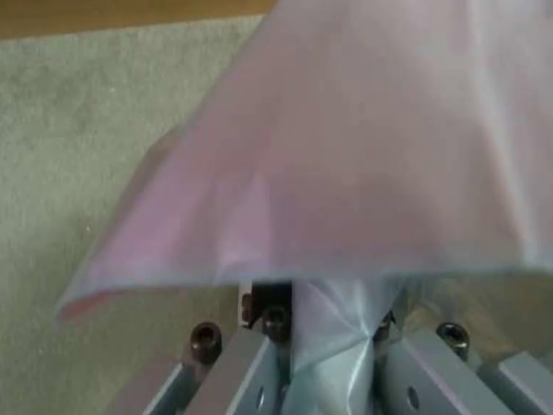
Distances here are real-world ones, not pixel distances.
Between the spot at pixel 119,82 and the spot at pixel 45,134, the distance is 9 cm.
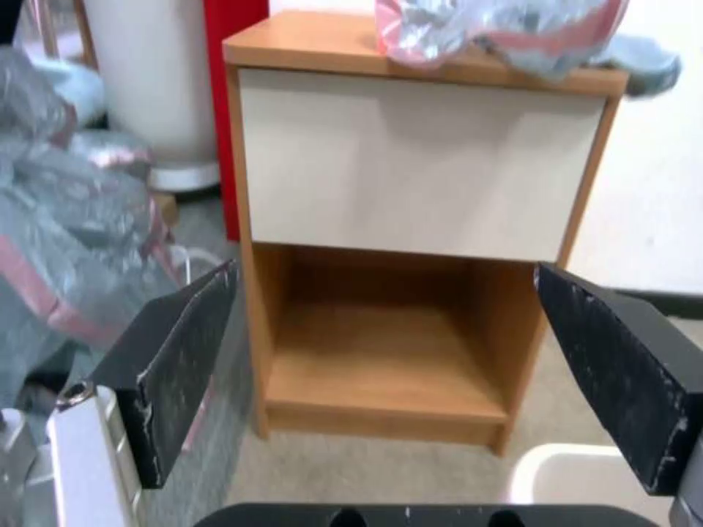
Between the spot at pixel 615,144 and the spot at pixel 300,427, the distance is 71 cm.
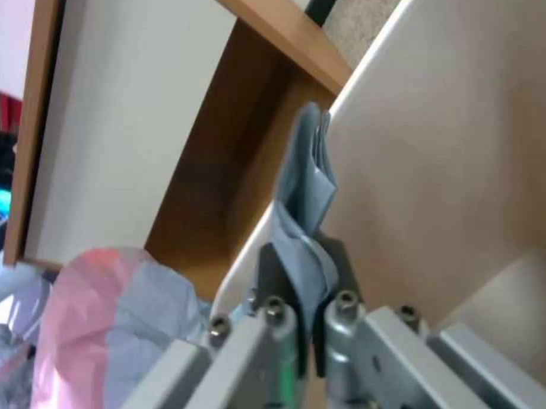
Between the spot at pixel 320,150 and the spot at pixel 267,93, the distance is 60 cm.
